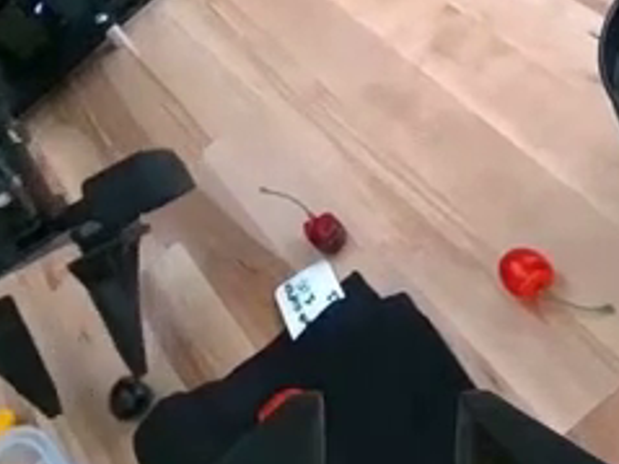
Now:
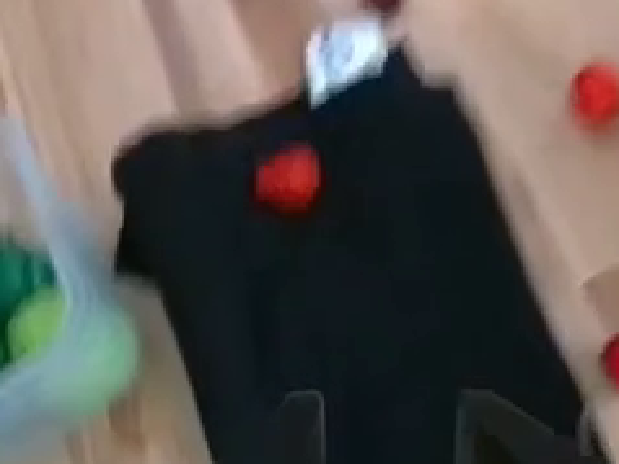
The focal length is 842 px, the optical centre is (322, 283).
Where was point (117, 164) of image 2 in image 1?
[135, 440]
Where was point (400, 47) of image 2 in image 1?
[353, 275]
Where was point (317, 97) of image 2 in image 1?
[295, 329]
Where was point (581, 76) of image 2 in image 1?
[504, 263]
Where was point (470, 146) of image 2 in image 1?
[432, 346]
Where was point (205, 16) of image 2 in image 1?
[186, 295]
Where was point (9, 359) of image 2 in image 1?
out of view
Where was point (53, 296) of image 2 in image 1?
out of view
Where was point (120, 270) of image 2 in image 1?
out of view
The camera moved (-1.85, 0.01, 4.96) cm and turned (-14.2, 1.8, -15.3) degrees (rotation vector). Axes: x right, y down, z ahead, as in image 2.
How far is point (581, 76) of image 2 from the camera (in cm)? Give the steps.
Match in image 1: (504, 263)
Lens distortion: small
With the camera's turn undone = (504, 263) rotated by (14.2, -1.8, 15.3) degrees = (509, 99)
Disparity in x = 509 − 581 = -72 px
Pixels from centre = 509 − 322 = 187 px
Depth = (focal length × move right − pixels from centre × move ahead) / disparity = (842 × (-1.85) − 187 × 4.96) / (-72) = (-1557.7 − 927.52) / (-72) = -2485.22 / (-72) = 34.5 cm
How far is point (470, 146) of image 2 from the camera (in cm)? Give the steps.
Match in image 1: (432, 346)
Lens distortion: small
With the camera's turn undone = (432, 346) rotated by (14.2, -1.8, 15.3) degrees = (413, 162)
Disparity in x = 413 − 470 = -57 px
Pixels from centre = 413 − 322 = 91 px
Depth = (focal length × move right − pixels from centre × move ahead) / disparity = (842 × (-1.85) − 91 × 4.96) / (-57) = (-1557.7 − 451.36) / (-57) = -2009.06 / (-57) = 35.2 cm
